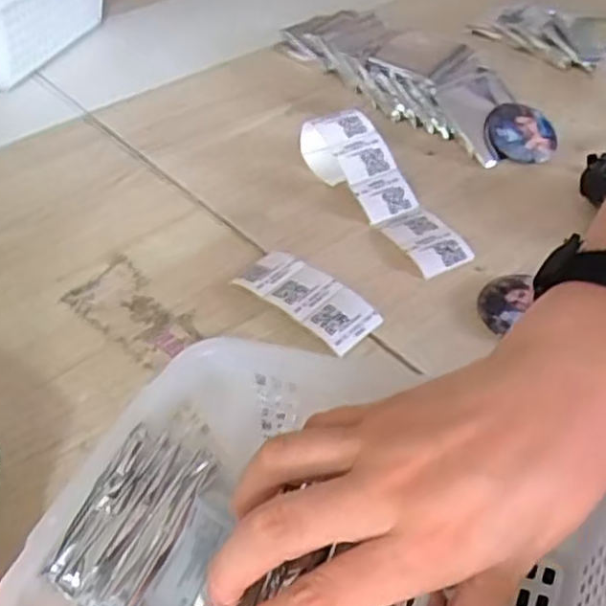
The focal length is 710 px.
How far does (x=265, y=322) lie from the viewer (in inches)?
21.11

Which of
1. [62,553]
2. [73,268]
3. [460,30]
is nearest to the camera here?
[62,553]

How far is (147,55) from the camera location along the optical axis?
0.978m

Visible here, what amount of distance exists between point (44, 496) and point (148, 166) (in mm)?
362

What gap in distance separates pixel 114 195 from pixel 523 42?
20.20 inches

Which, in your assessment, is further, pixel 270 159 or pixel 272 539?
pixel 270 159

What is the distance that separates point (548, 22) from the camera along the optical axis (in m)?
0.846

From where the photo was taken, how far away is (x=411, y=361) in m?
0.510

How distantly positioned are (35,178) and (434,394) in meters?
0.527

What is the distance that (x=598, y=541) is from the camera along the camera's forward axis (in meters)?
0.335

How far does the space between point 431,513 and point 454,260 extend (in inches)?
13.71

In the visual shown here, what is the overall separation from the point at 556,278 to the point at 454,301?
239mm

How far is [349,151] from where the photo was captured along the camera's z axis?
2.117 ft

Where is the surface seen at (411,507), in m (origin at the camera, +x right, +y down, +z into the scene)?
(0.040, 0.077, 0.261)

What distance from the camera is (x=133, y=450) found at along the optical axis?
36.2 cm

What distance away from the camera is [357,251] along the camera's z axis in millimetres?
595

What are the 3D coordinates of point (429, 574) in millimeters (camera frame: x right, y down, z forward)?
(47, 101, 258)

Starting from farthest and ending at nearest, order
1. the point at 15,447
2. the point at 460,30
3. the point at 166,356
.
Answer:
1. the point at 460,30
2. the point at 166,356
3. the point at 15,447

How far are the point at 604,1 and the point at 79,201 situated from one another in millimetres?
804

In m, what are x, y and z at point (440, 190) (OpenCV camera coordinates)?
(0.126, -0.102, 0.654)

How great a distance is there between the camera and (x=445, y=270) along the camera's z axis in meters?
0.574

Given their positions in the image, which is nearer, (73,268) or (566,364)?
(566,364)

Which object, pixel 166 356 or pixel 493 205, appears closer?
pixel 166 356
